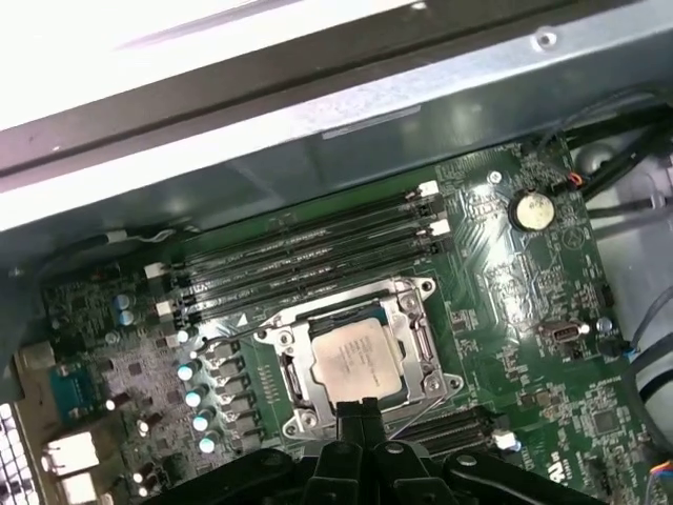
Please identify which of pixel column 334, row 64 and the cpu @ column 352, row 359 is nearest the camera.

pixel column 334, row 64

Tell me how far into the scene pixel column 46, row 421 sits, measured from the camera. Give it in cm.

approximately 21.1cm

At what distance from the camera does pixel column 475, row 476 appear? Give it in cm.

approximately 10.2cm

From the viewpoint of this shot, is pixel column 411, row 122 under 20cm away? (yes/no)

yes

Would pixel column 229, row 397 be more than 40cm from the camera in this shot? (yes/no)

no

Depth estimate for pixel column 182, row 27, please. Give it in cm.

approximately 25.4cm

